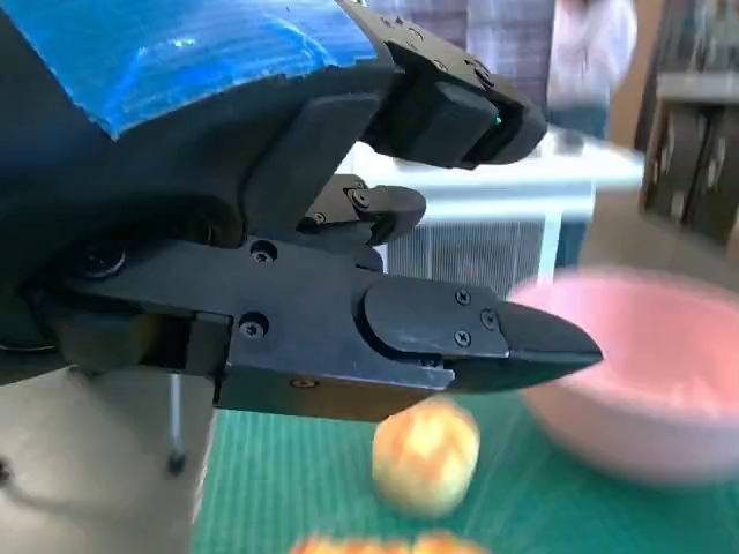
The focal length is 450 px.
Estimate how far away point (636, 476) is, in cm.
30.8
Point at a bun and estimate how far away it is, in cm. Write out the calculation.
Pixel: (425, 450)
Edges: (373, 451), (477, 460)
Size in the image = sqrt((477 - 373)**2 + (460 - 451)**2) = 104 px
Real size ~ 7.0 cm
Distance = focal length * real size / size in the image = 450 * 7.0 / 104 = 30.3 cm
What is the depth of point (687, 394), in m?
0.36
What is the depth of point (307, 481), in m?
0.33
